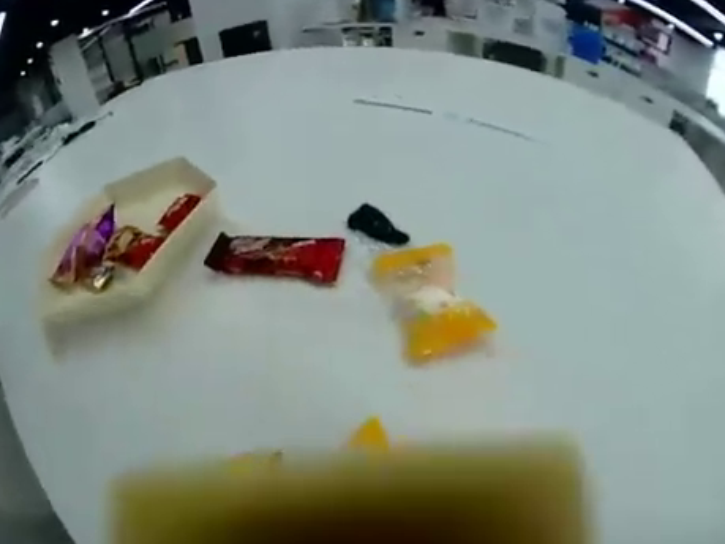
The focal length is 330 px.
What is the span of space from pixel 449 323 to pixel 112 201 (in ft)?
1.24

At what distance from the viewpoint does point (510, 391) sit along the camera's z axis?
15.6cm

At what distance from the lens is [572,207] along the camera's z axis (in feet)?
0.88

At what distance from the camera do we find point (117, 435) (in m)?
0.14

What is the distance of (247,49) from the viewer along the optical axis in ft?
7.15

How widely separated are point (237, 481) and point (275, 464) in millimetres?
20

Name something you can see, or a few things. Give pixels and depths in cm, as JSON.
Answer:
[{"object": "tray", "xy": [130, 260], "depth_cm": 22.4}, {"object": "red-brown chocolate bar", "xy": [275, 256], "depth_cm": 21.5}]

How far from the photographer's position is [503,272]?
0.702 feet

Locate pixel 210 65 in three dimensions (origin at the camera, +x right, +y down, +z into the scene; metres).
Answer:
(-0.608, -0.882, 1.087)

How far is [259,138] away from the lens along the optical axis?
1.285 ft

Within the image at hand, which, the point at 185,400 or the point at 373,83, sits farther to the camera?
the point at 373,83

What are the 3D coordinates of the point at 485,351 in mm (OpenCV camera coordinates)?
(70, 43, 174)

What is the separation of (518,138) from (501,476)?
403 mm

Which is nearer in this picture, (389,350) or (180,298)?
(389,350)

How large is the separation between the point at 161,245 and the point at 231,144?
0.23 metres

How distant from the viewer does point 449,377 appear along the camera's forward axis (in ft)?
0.54

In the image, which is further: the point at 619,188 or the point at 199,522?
the point at 619,188

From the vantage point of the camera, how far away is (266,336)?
18.8 centimetres
